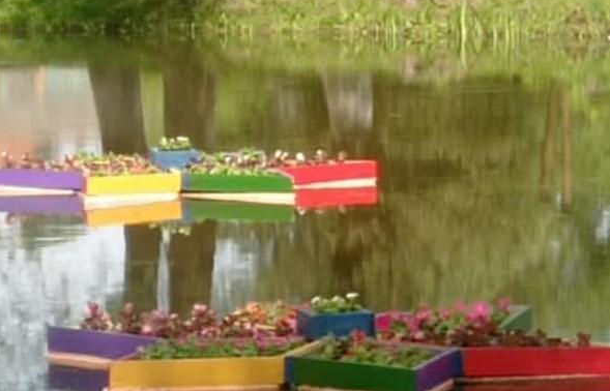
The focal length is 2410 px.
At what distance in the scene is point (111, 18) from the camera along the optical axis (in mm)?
29055

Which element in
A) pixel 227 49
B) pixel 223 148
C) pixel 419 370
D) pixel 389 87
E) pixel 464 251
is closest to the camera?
pixel 419 370

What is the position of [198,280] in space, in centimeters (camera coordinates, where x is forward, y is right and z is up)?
(1310, -58, -46)

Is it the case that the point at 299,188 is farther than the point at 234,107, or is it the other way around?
the point at 234,107

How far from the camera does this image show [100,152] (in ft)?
59.5

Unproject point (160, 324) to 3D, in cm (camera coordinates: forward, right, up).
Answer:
(1096, -66, -59)

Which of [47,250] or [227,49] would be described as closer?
[47,250]

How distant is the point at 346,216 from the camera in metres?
15.1

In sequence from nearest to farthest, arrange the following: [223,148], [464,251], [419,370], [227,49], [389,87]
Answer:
1. [419,370]
2. [464,251]
3. [223,148]
4. [389,87]
5. [227,49]

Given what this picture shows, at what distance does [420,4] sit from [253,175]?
12.6m

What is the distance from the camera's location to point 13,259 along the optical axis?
13.8 meters

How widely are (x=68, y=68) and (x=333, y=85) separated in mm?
3429

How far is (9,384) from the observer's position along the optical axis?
10.7 metres

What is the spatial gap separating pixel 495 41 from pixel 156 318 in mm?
16466

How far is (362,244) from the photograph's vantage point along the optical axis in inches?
553

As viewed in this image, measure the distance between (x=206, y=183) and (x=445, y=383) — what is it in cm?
553

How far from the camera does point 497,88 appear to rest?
22.4 meters

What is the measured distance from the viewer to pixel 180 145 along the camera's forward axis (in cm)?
1653

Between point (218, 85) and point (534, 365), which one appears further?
point (218, 85)

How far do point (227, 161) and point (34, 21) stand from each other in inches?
536

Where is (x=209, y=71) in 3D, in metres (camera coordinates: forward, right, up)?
(24.22, -0.96, 1.24)

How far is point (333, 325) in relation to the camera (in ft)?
35.9

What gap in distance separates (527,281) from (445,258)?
721 millimetres
